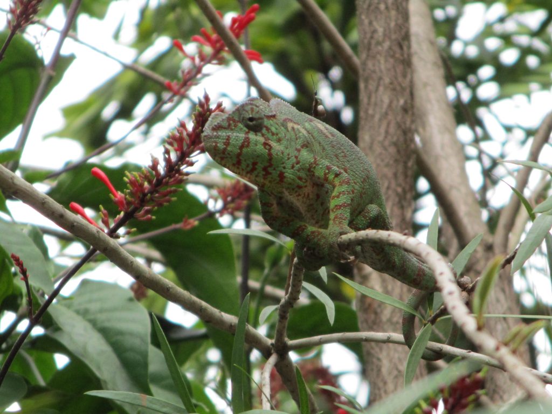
Prompt: What's the grasp width for the flower cluster located at (156, 174)?
a: 17.3 cm
b: 9.0 cm
c: 4.7 cm
d: 33.3 cm
Response: c

Prompt: What depth does the camera see the flower cluster located at (156, 174) at?
a: 21.0 cm
b: 64.6 cm
c: 30.5 cm
d: 44.4 cm
Response: b

Prompt: which is nearer, the chameleon or the green leaf located at (106, 334)
a: the green leaf
b: the chameleon
Response: b

